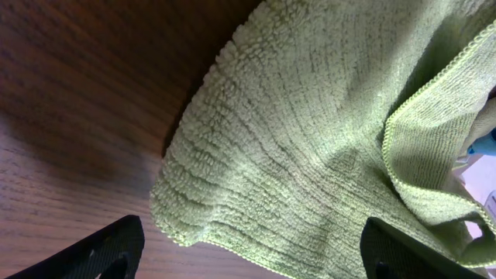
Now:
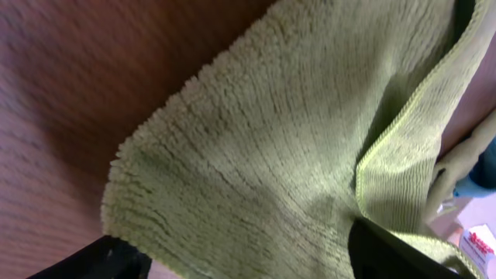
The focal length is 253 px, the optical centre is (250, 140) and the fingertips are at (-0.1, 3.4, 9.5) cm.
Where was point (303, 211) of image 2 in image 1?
[324, 164]
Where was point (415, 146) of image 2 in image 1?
[458, 100]
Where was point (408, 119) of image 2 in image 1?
[456, 72]
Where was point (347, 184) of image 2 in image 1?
[374, 137]
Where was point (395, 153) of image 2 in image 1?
[433, 107]
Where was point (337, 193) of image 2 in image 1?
[362, 145]
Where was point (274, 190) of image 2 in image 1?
[303, 148]
